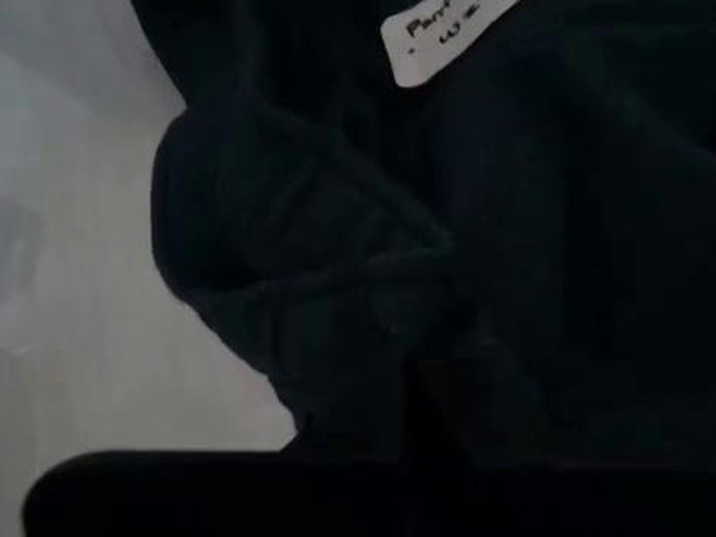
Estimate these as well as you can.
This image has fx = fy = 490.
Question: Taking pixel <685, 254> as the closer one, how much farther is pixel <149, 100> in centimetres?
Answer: about 8.3 centimetres

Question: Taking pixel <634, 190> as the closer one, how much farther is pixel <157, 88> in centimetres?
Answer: about 7.7 centimetres

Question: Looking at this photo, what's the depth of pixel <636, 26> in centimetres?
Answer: about 15.2 centimetres

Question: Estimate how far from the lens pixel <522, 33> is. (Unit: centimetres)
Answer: about 16.1 centimetres

